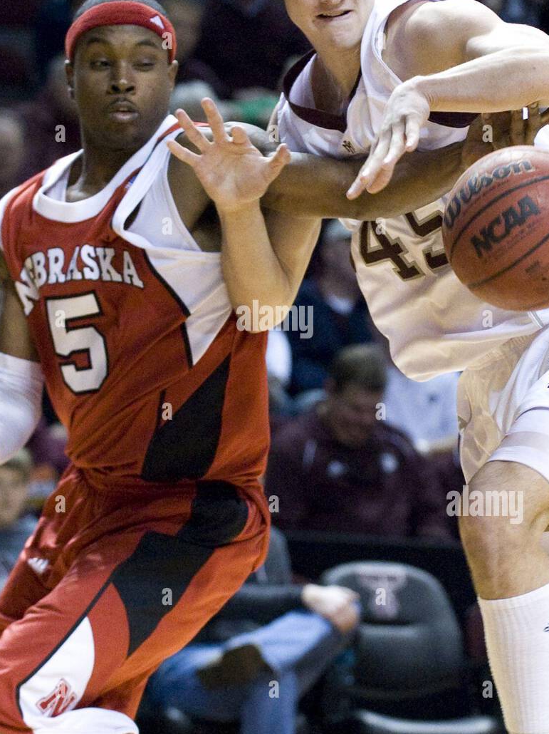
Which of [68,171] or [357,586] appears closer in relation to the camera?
[68,171]

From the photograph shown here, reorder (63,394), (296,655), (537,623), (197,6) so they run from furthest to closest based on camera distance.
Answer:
(197,6)
(296,655)
(63,394)
(537,623)

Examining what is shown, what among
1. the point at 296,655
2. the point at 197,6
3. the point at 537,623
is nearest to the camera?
the point at 537,623

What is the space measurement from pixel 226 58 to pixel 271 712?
4801mm

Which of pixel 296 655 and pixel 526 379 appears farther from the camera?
pixel 296 655

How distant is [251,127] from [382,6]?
1.58 ft

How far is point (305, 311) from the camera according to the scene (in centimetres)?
757

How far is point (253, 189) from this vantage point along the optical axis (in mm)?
3703

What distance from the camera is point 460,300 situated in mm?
3914

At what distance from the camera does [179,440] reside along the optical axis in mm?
3877

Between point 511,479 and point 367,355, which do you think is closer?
point 511,479

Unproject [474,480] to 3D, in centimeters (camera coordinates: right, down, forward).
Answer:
(48, 27, 339)

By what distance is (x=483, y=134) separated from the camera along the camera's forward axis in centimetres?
367

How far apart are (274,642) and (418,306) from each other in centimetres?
219

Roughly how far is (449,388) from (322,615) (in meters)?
1.95

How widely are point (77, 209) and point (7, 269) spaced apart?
339 mm

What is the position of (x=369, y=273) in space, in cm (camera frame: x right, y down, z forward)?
(28, -27, 413)

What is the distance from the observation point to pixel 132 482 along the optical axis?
3.91m

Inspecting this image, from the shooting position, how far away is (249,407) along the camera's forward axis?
3.97 m

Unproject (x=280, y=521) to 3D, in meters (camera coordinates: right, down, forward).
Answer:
(0.03, 0.72, 6.60)

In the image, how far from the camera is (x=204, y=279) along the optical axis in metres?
3.88

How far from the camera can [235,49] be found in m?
9.07

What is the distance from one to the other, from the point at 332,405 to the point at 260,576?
0.91 m
